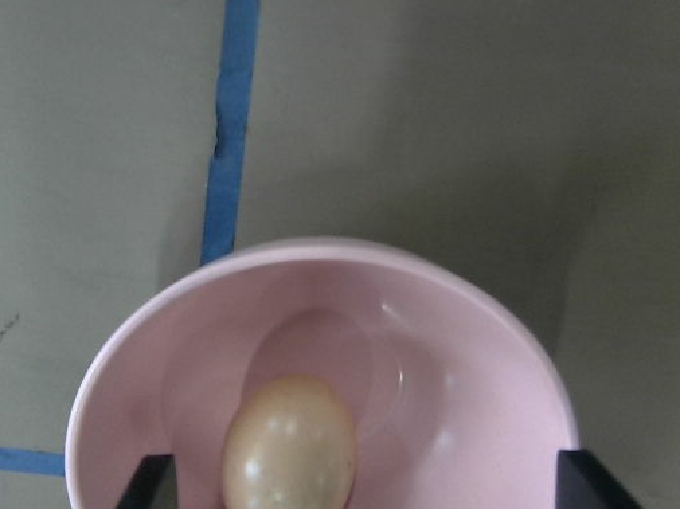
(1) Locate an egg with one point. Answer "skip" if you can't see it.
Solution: [289, 461]
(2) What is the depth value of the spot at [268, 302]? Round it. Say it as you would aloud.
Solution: twenty centimetres
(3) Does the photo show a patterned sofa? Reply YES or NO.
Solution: NO
